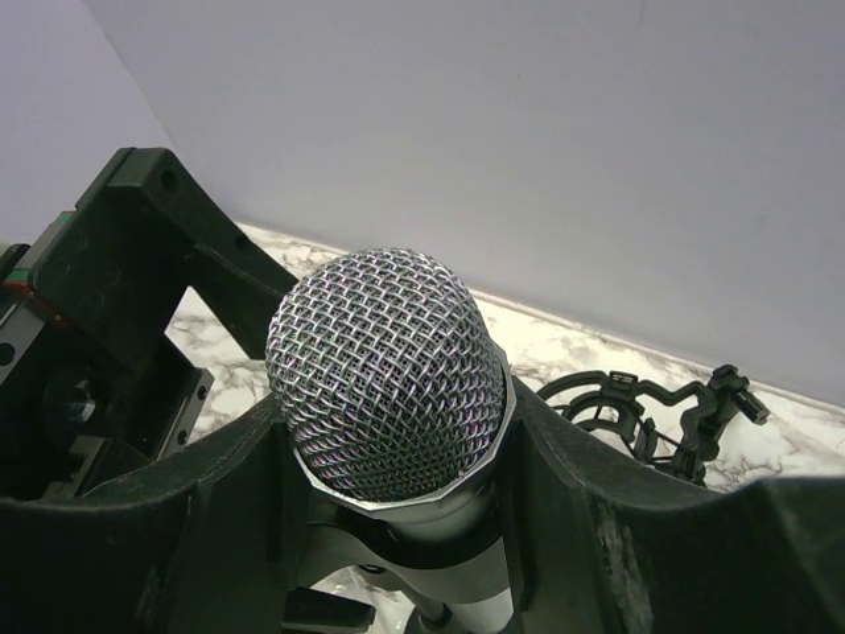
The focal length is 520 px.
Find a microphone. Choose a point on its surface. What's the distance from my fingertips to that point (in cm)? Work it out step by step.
Where the fingertips would meet: at (404, 388), depth ≈ 14.9 cm
Microphone: at (388, 373), depth ≈ 8.6 cm
Ahead = object depth - fingertip depth = 8.6 - 14.9 = -6.3 cm
Right of the fingertips ≈ 0.0 cm
Down from the fingertips ≈ -1.1 cm
Distance = sqrt(ahead^2 + right^2 + down^2) = sqrt((-6.3)^2 + 0.0^2 + (-1.1)^2) = 6.4 cm
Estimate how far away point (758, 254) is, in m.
0.412
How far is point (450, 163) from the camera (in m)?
0.519
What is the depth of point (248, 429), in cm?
10.1
